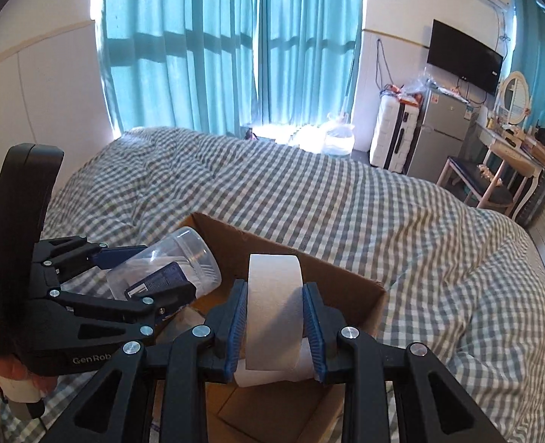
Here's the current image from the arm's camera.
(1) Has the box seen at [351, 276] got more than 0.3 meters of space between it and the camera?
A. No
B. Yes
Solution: A
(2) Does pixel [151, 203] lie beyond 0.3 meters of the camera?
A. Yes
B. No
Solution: A
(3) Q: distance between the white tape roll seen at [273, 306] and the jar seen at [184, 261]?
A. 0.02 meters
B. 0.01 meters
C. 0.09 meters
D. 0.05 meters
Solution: C
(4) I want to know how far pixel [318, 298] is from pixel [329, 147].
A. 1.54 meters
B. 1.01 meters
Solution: A
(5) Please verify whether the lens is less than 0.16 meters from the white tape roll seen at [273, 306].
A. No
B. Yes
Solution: B
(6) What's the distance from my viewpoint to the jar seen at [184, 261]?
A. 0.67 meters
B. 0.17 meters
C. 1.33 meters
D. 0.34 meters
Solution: B
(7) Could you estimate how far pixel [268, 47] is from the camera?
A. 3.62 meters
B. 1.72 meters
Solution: B
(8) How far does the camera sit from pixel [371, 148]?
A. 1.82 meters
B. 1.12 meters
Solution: A
